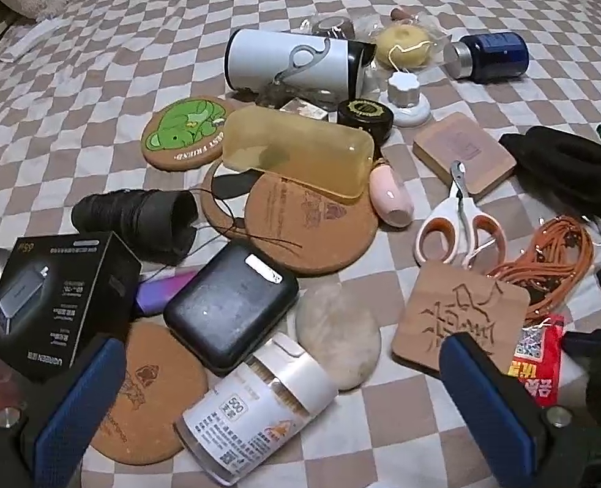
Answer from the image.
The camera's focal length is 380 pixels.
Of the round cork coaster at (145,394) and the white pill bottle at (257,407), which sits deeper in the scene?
the round cork coaster
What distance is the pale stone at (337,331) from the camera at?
8.4 inches
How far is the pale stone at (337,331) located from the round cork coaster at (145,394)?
4.9 inches
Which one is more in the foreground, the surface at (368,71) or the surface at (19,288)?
the surface at (19,288)
